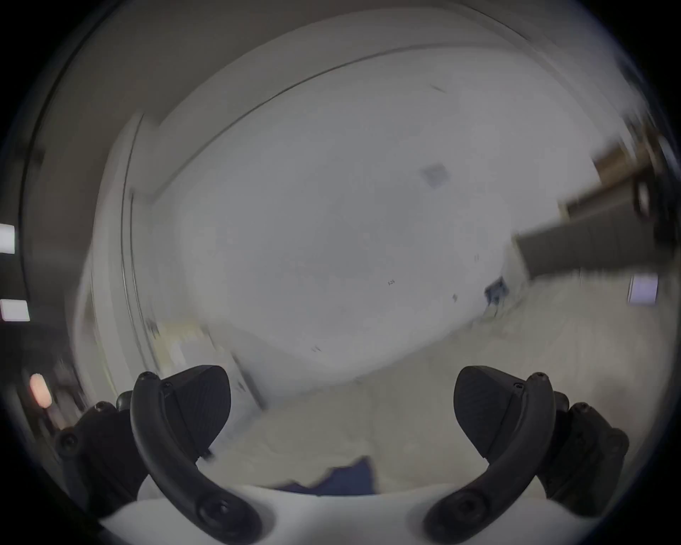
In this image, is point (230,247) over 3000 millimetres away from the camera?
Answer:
Nope
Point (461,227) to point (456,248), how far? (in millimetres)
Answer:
161
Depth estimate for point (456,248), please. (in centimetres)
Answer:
119.2
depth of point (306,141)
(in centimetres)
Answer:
141.2
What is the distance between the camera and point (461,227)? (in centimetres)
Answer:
119.0
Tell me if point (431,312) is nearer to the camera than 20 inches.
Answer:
Nope
